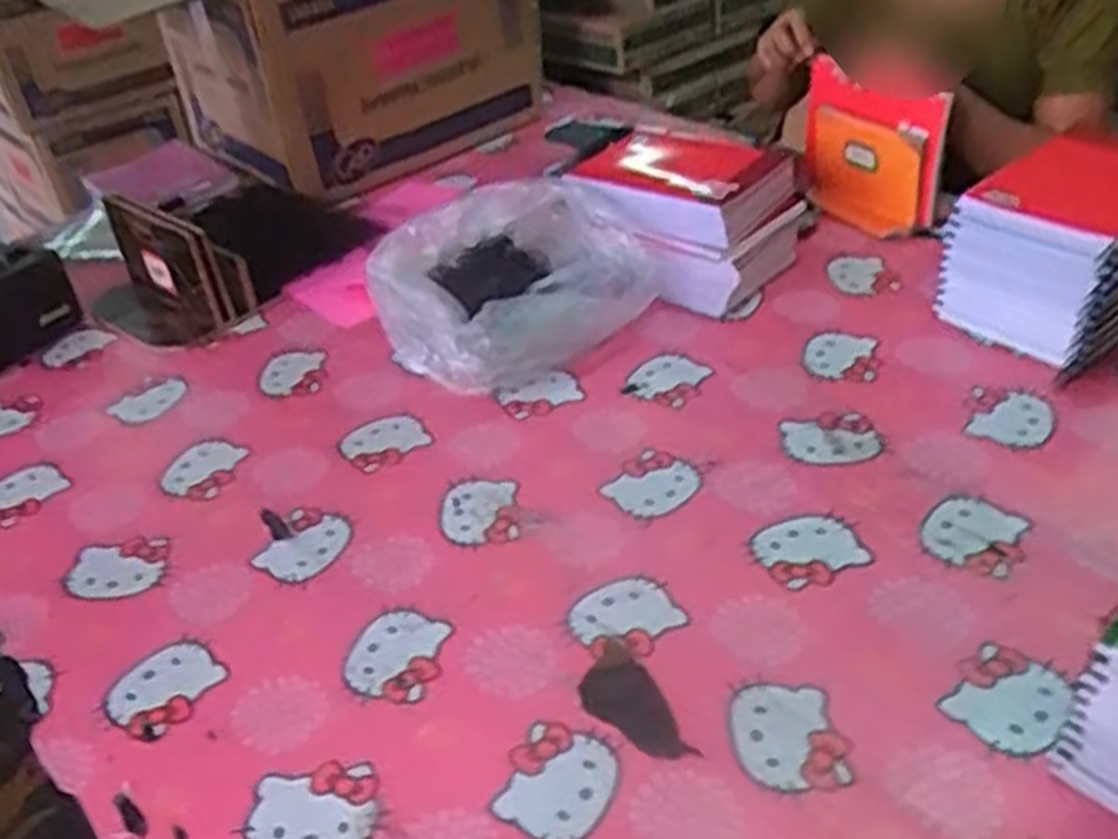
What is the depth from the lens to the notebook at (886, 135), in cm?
120.2
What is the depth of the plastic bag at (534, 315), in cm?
107.9
